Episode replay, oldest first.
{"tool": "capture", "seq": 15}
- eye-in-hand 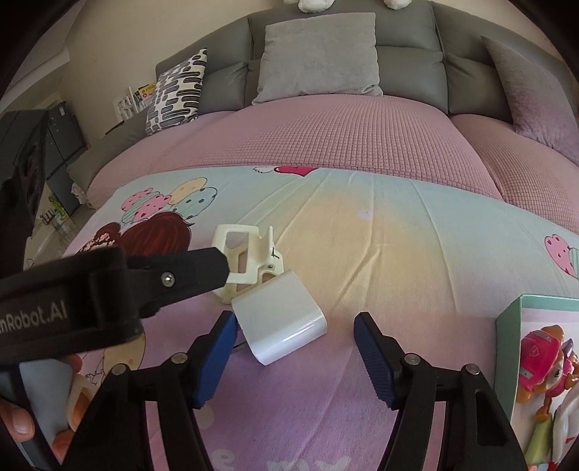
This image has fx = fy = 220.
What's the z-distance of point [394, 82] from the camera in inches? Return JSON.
{"value_in": 19.2}

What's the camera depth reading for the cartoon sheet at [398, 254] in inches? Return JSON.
{"value_in": 5.8}

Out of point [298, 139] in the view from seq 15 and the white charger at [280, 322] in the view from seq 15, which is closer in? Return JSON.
{"value": "white charger at [280, 322] in the view from seq 15"}

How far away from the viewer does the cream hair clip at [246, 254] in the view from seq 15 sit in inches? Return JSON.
{"value_in": 5.8}

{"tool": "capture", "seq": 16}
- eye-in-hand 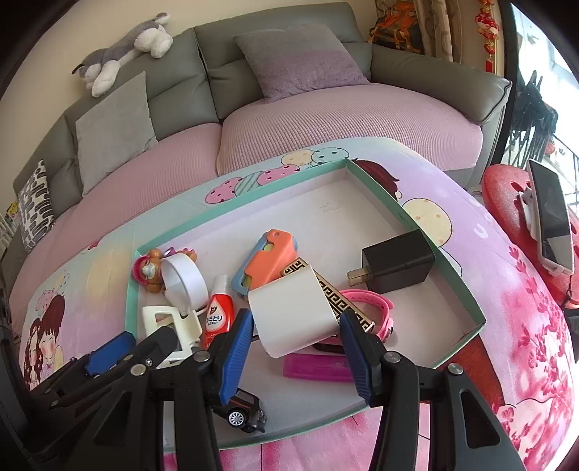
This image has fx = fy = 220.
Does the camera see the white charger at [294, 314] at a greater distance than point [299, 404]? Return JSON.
{"value": false}

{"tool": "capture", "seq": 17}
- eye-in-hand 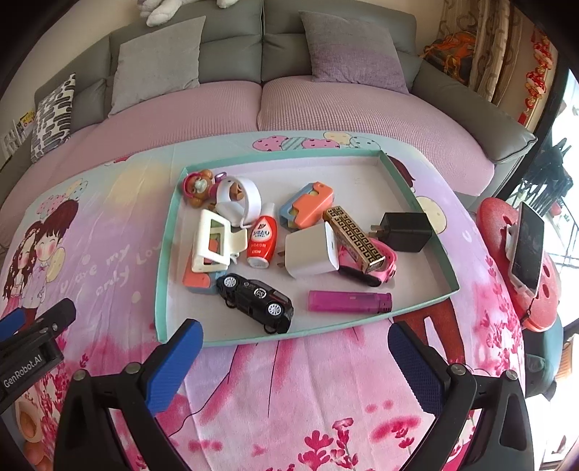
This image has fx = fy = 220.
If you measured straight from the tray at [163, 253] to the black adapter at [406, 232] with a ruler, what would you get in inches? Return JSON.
{"value_in": 9.8}

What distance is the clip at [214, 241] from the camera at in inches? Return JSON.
{"value_in": 8.4}

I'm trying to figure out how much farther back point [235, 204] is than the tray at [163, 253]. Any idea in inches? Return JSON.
{"value_in": 1.7}

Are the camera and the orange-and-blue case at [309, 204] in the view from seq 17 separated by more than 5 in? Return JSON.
{"value": true}

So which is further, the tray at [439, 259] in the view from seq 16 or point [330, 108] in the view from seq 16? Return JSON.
{"value": "point [330, 108] in the view from seq 16"}

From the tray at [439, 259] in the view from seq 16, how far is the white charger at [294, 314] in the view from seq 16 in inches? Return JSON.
{"value_in": 5.1}

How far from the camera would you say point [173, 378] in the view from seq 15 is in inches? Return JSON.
{"value_in": 2.4}

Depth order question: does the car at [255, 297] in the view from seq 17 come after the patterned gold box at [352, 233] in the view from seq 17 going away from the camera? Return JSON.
{"value": false}

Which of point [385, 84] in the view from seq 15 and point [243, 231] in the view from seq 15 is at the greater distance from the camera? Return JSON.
{"value": "point [385, 84] in the view from seq 15"}

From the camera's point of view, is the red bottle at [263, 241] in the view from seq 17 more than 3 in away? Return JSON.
{"value": true}

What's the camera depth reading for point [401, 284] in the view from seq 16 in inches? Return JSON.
{"value_in": 6.5}

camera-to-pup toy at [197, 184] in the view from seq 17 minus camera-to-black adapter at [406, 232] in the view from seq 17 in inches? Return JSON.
{"value_in": 1.3}

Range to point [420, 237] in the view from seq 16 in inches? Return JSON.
{"value_in": 5.9}

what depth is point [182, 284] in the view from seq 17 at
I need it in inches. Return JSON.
{"value_in": 8.3}

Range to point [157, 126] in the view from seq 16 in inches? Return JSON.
{"value_in": 25.3}

